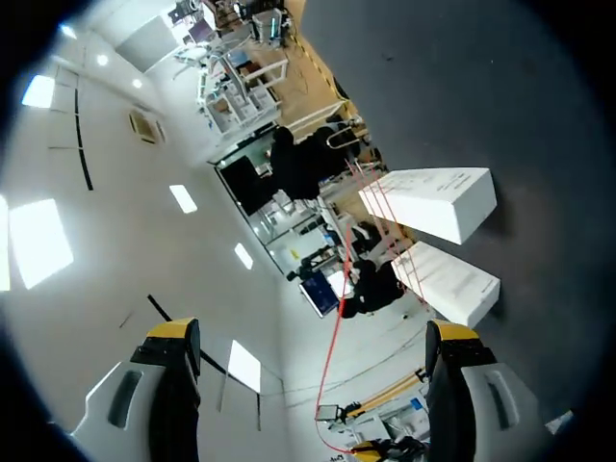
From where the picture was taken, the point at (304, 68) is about 1.86 metres away.
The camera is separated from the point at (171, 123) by 3.44 metres.
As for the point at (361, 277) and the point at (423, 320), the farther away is the point at (423, 320).
